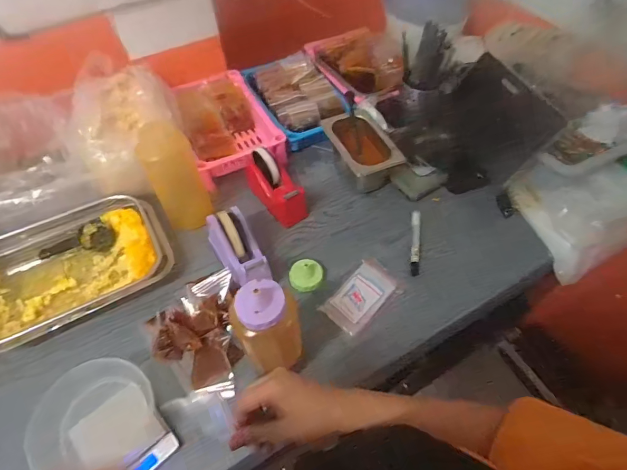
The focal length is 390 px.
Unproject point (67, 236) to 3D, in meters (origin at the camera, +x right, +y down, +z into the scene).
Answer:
(-0.466, 0.003, 0.776)

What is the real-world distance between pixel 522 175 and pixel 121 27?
2.850ft

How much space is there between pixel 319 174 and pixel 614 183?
24.37 inches

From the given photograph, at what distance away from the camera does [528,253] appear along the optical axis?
0.761 metres

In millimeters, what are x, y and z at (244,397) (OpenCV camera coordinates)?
(-67, 161, 389)

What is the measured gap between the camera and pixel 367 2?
1025 mm

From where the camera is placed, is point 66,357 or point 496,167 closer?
point 66,357

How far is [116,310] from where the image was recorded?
749mm

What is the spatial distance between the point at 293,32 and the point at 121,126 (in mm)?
539

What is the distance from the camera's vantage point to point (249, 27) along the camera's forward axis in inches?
41.87

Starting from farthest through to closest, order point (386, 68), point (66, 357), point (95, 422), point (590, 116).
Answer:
point (386, 68) → point (590, 116) → point (66, 357) → point (95, 422)

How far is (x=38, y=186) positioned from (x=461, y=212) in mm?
804

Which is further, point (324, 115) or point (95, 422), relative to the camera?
point (324, 115)

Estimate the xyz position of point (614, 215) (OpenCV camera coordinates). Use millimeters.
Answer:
(631, -41, 768)

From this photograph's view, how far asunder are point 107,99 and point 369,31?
687 millimetres

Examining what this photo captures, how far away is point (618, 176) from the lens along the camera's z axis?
29.97 inches

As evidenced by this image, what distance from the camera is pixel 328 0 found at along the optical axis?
3.370 feet

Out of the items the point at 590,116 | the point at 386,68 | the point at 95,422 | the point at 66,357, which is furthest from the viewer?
the point at 386,68

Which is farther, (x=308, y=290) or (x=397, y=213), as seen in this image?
(x=397, y=213)

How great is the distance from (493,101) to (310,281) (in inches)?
20.41

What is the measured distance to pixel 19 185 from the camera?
2.323 feet

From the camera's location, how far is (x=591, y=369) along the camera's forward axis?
0.757 metres

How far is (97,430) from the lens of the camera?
593 mm
